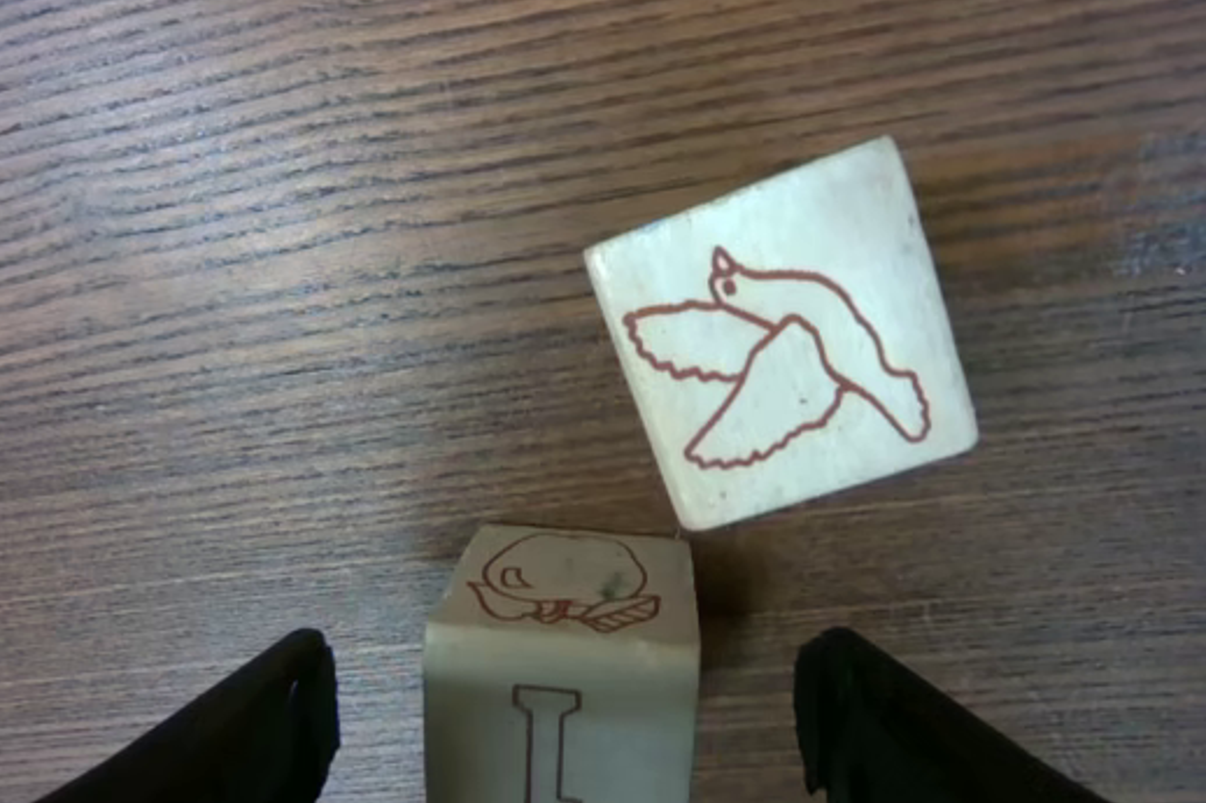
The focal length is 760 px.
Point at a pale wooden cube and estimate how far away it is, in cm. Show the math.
Position in the image: (564, 643)
Opposite edges: (424, 672), (697, 672)
Span in the image = 697 - 424 = 273 px
Actual span: about 2.9 cm
Depth = focal length * actual span / span in the image = 760 * 2.9 / 273 = 8.1 cm
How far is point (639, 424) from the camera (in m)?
0.105
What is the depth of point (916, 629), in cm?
10.7
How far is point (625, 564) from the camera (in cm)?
9.8
